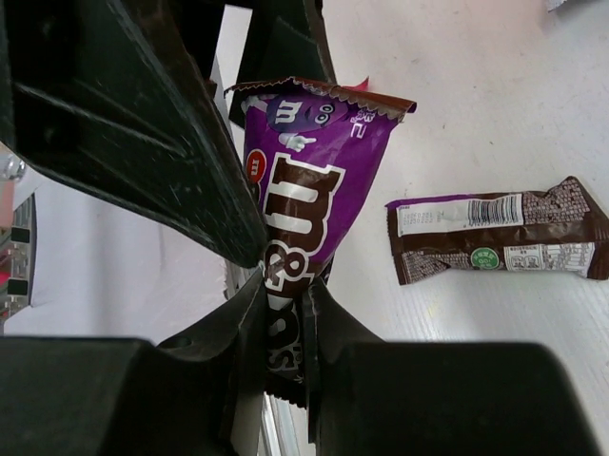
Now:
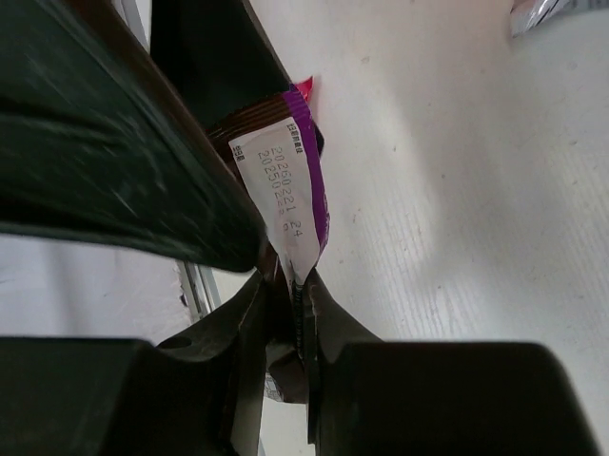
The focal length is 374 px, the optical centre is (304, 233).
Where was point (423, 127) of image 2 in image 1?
[469, 105]
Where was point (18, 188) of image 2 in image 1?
moved
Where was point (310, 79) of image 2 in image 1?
[366, 81]
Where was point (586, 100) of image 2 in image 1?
out of view
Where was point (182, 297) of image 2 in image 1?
[225, 292]
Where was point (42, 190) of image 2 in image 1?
moved
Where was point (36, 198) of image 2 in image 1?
moved
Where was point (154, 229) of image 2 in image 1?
moved
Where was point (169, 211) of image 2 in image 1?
moved
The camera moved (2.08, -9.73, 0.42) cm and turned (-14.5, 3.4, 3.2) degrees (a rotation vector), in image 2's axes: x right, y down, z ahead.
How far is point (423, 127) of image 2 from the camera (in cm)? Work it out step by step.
In image 1: (469, 105)
Lens distortion: small
Without the rotation = (469, 105) rotated by (14.5, -3.4, -3.2) degrees = (452, -18)
Parallax in y = -18 − 127 = -145 px
Pixels from centre = -18 − 233 = -251 px
Depth = (focal length × move down − pixels from centre × move ahead) ÷ parallax = (374 × (-9.73) − (-251) × 0.42) ÷ (-145) = (-3639.02 − (-105.42)) ÷ (-145) = -3533.6 ÷ (-145) = 24.4 cm
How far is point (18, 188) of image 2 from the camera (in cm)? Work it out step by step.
In image 1: it moved, so can't triangulate
Estimated depth ≈ 7.1 cm
